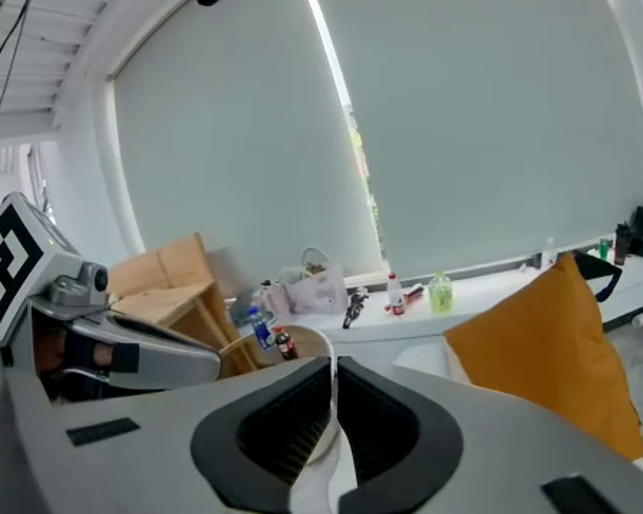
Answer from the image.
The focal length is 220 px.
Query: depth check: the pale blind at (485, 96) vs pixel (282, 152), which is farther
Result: pixel (282, 152)
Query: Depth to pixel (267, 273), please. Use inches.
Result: 52.9 in
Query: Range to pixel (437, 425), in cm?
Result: 4.9 cm
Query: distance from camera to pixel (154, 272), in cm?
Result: 131.8 cm
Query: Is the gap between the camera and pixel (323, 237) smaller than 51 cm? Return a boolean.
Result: false
